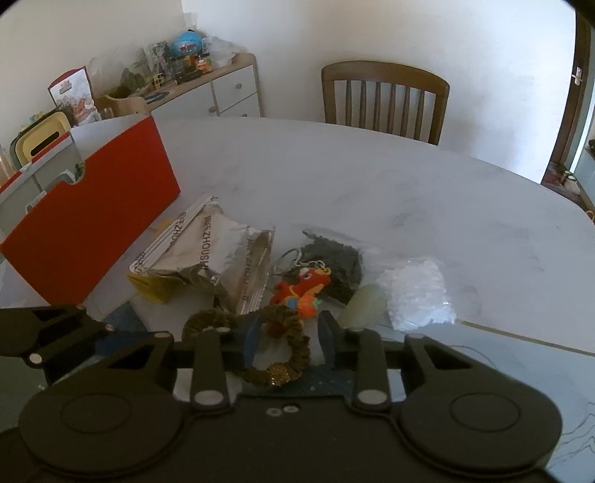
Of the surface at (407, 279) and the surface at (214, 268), the surface at (407, 279) is lower.
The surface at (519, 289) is 0 millimeters above the work surface.
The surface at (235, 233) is 42 millimeters above the work surface.
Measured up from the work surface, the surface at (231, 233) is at 43 millimeters.
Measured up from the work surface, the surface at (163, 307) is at 0 millimeters.
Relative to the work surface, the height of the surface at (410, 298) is 15 millimeters.
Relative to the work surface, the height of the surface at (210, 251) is 43 millimeters.
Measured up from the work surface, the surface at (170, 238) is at 42 millimeters.
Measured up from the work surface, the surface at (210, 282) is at 32 millimeters.
